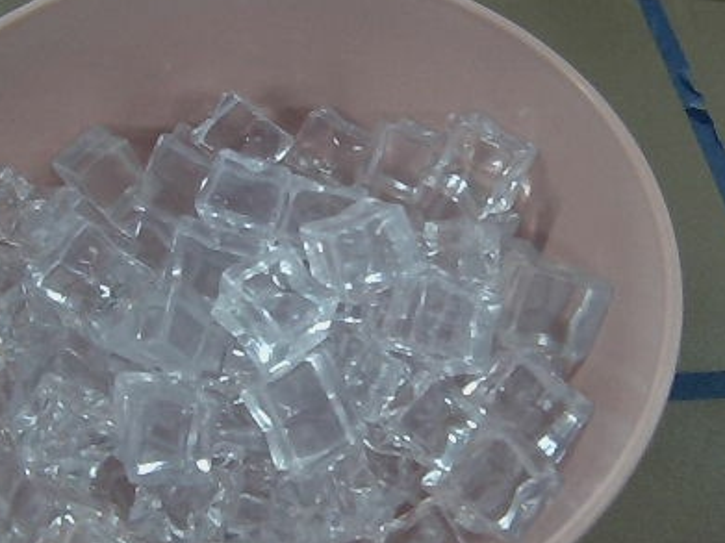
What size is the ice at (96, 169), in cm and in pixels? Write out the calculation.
Actual size ≈ 2.1 cm
Opposite edges: (78, 188), (125, 141)
Size in pixels = √((125 − 78)² + (188 − 141)²) = 66 px
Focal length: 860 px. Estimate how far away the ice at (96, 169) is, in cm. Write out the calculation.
Distance = focal length × actual size ÷ size in pixels = 860 × 2.1 ÷ 66 = 27.4 cm
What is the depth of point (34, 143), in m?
0.26
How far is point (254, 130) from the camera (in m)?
0.28
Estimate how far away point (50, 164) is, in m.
0.27
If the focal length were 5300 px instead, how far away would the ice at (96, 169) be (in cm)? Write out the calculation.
Distance = focal length × actual size ÷ size in pixels = 5300 × 2.1 ÷ 66 = 168.6 cm
